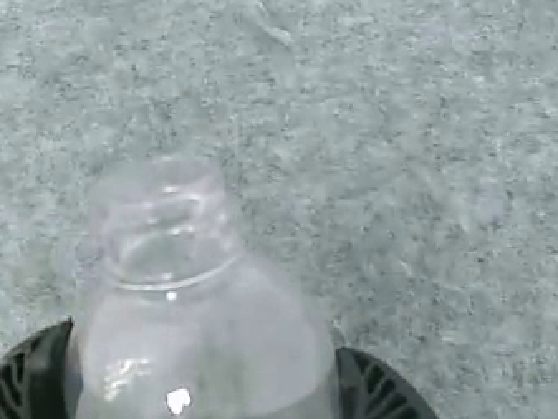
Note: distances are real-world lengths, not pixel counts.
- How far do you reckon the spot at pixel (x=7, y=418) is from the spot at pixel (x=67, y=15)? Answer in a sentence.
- The distance from the spot at pixel (x=7, y=418) to the spot at pixel (x=67, y=15) is 198 mm.
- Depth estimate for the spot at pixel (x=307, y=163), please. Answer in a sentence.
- The camera is separated from the spot at pixel (x=307, y=163) by 247 mm.
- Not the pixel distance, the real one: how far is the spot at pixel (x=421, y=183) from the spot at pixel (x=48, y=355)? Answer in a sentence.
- The 3D distance between the spot at pixel (x=421, y=183) and the spot at pixel (x=48, y=355) comes to 153 mm.
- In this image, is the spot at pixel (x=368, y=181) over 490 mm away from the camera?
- nope
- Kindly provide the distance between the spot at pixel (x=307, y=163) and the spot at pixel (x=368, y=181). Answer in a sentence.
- As the crow flies, the spot at pixel (x=307, y=163) to the spot at pixel (x=368, y=181) is 20 mm.
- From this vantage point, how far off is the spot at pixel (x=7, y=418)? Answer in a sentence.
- Relative to the camera, the spot at pixel (x=7, y=418) sits at a depth of 106 mm.
